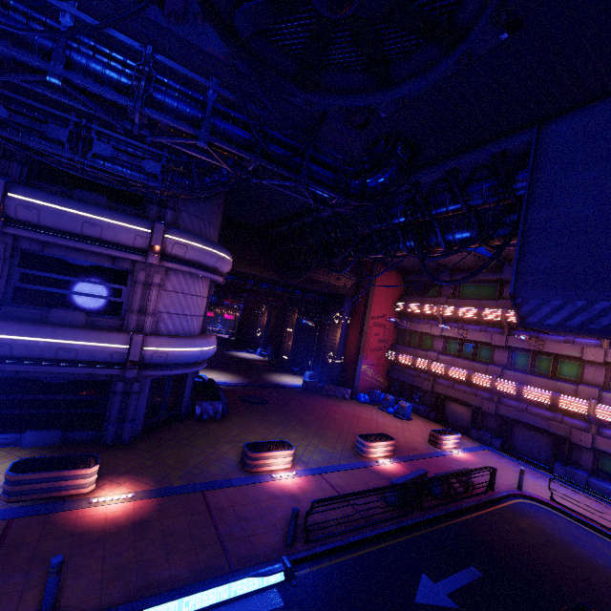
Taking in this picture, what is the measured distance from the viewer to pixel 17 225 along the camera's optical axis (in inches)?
417

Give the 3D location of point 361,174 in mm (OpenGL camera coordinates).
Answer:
(1720, 4042, -9406)

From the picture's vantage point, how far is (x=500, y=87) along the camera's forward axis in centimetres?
712

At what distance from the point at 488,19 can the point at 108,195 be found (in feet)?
44.2

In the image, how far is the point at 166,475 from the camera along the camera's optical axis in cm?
1120

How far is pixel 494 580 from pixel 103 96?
1589 centimetres

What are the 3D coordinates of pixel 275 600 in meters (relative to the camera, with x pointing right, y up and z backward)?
(-0.72, -7.09, -7.33)

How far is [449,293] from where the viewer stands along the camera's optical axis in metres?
25.8

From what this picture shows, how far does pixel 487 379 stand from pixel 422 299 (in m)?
8.73

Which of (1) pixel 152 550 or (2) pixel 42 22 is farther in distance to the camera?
(1) pixel 152 550

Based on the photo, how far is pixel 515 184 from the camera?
930 cm

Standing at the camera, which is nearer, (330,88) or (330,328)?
(330,88)

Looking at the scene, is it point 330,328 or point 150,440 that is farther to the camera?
point 330,328

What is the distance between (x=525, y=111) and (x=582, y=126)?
4.26 ft

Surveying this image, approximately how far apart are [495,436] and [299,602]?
746 inches

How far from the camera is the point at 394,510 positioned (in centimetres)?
1100

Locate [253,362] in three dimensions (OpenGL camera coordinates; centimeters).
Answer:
(-630, -687, -3697)

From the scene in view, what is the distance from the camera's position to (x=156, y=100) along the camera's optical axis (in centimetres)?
613

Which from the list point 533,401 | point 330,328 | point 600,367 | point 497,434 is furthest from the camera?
point 330,328

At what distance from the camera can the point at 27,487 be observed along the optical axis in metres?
8.73

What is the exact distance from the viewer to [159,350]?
42.1ft

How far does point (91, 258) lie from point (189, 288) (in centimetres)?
400

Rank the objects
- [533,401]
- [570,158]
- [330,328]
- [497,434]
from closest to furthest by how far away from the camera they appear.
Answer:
[570,158] → [533,401] → [497,434] → [330,328]
